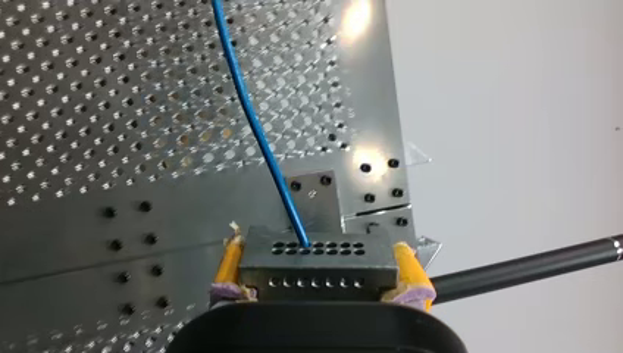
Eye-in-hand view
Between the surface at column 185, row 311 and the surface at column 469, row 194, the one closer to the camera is the surface at column 185, row 311.
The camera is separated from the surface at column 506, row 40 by 19.0 in.
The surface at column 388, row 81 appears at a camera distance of 17.2 in.
